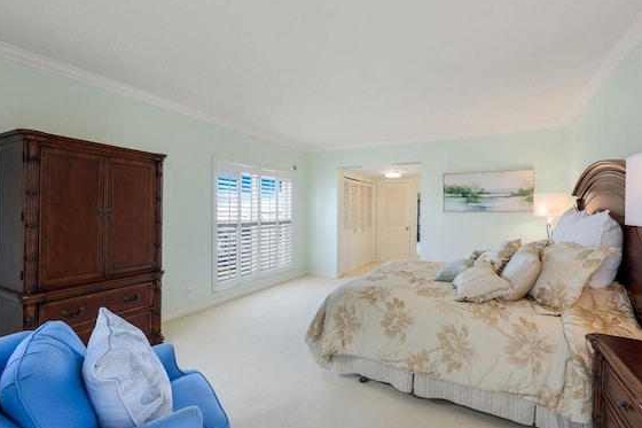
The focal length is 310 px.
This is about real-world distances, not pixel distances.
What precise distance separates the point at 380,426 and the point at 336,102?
2.99 metres

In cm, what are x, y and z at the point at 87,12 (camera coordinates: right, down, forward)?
(-145, -126, 197)

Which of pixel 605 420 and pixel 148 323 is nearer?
pixel 605 420

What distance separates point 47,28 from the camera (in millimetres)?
2161

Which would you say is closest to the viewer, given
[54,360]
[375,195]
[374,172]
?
[54,360]

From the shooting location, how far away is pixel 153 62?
8.64 feet

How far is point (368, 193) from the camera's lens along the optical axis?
7523mm

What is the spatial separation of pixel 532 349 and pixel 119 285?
9.93ft

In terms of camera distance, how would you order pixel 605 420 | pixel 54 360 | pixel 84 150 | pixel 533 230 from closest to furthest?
pixel 54 360 < pixel 605 420 < pixel 84 150 < pixel 533 230

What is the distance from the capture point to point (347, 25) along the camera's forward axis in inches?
80.4

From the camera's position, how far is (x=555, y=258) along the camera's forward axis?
2.01 meters

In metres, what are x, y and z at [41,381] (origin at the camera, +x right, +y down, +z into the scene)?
(-0.77, 0.46, 0.88)

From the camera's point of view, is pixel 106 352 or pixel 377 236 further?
pixel 377 236

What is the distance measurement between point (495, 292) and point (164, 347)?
6.59ft

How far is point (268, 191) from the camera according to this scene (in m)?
5.07

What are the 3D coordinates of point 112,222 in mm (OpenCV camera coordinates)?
(-1736, 66, 2650)

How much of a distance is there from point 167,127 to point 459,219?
4.17 meters

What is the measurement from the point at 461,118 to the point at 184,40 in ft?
10.8

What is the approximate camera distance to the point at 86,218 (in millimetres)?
2481

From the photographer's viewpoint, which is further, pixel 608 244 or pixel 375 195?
pixel 375 195

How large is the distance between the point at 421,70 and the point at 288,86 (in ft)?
4.08

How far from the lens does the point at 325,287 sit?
5.16 metres

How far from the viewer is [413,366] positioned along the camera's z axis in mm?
2061
